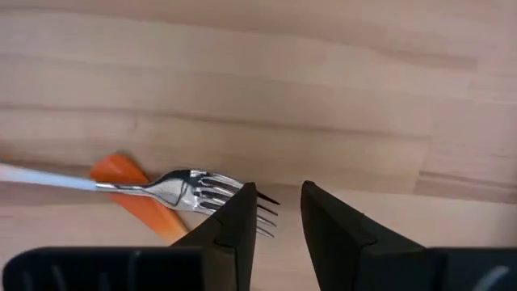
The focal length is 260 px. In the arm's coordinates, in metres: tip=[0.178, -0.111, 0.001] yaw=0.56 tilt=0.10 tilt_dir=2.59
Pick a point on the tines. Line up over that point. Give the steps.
Tines: at (202, 192)
Spot straight below the gripper: (280, 181)
Offset right in the picture ~ -0.036 m
Offset up in the picture ~ -0.005 m
Picture right, in the arm's axes = (cos(yaw), sin(yaw)) = (cos(0.56), sin(0.56)) = (0.847, 0.531)
Picture up, in the arm's axes = (-sin(yaw), cos(yaw)) = (-0.531, 0.847)
Move = offset right * picture right + offset up * picture up = -0.036 * (0.847, 0.531) + (-0.005) * (-0.531, 0.847) = (-0.028, -0.023) m
Goal = tip + move = (0.178, -0.111) + (-0.028, -0.023) = (0.150, -0.134) m
Length of the move = sqrt((-0.028)**2 + (-0.023)**2) = 0.036 m
Lined up already (within 0.02 m)? 0.036 >= 0.02, so no
